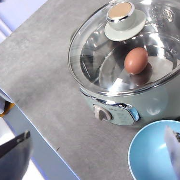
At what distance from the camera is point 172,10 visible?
388 millimetres

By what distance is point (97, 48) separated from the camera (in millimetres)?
461

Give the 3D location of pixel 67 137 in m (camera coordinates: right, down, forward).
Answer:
(-0.051, 0.105, 0.482)

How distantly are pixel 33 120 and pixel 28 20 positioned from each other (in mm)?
471

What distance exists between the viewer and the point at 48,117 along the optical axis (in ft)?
1.768

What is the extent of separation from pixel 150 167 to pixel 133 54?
0.208 meters

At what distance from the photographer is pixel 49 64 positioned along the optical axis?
0.653 m

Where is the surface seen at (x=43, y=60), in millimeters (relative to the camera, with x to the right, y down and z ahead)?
(-143, -91, 676)

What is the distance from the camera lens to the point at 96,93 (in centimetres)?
34.6

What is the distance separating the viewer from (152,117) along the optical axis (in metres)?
0.355

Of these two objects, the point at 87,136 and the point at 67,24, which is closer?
the point at 87,136

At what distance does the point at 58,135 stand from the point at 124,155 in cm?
16.7

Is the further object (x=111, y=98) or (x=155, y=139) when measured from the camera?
(x=155, y=139)

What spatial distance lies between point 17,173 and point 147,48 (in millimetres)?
418

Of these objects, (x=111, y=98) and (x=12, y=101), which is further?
(x=12, y=101)

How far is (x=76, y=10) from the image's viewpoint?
0.756 m

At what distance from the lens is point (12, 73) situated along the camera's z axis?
2.308ft
